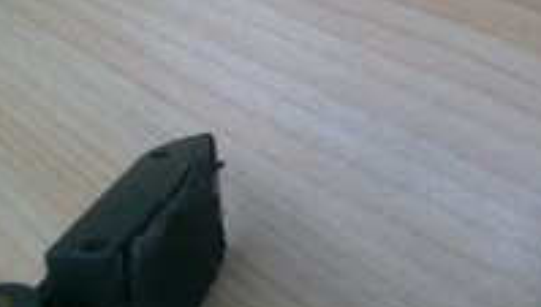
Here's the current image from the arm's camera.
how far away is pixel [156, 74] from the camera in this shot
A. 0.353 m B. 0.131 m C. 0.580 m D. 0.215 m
B
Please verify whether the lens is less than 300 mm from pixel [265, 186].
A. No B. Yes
B
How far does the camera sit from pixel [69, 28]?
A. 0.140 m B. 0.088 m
A
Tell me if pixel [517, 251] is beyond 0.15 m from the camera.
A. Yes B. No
B
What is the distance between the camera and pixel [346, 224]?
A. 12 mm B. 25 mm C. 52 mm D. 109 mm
D
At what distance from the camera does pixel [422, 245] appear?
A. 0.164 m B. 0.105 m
B
